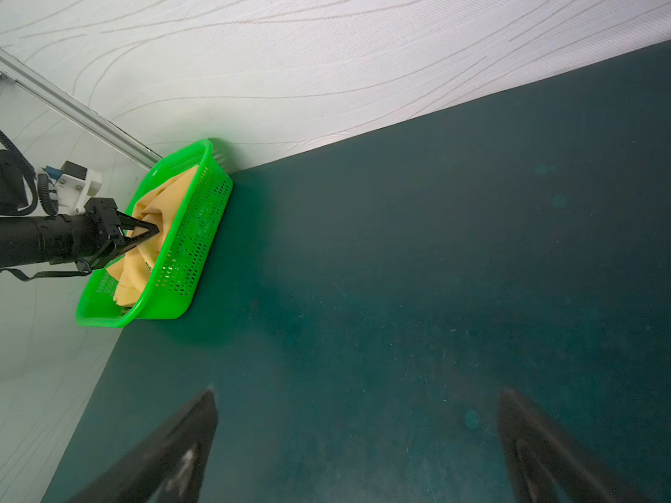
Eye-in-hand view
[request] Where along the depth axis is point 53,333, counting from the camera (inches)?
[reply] 24.1 inches.
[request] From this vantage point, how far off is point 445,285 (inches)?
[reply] 12.1 inches.
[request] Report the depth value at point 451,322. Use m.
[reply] 0.289 metres.
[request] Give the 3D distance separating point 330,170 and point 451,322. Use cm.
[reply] 32.5 centimetres.
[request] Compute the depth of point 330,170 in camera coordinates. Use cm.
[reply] 50.6 centimetres.
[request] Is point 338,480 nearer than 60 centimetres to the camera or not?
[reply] Yep.
